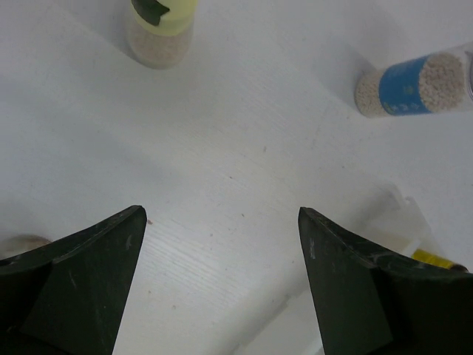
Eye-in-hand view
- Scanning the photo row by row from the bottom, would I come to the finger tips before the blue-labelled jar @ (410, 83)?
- Yes
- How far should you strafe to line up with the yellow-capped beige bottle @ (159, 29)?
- Left 1.9 inches
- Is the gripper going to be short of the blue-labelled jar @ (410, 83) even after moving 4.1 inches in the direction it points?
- Yes
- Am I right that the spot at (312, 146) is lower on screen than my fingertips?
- No
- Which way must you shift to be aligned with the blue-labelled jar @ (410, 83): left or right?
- Right
